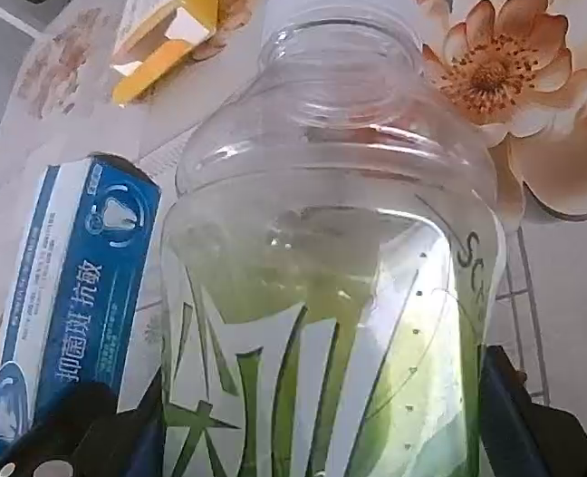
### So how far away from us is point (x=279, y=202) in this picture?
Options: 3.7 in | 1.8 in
3.7 in

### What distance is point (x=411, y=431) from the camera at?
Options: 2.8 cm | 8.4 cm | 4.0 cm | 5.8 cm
8.4 cm

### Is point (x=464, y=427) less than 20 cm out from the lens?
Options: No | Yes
Yes

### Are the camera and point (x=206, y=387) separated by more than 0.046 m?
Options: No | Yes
Yes

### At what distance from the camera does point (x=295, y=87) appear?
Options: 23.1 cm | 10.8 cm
10.8 cm

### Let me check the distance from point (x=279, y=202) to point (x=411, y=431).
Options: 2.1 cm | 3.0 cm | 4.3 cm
4.3 cm

